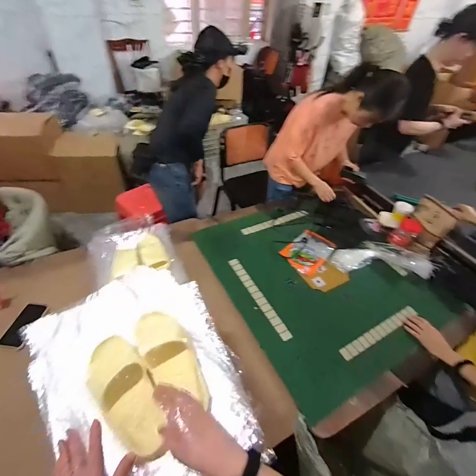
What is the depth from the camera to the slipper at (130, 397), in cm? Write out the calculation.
Edge pixels: (99, 343), (159, 456)
Real span across the view: about 24.7 cm
Span in the image = sqrt((159 - 99)^2 + (456 - 343)^2) = 128 px
Focal length: about 270 px
Depth = focal length * real span / span in the image = 270 * 24.7 / 128 = 52.1 cm
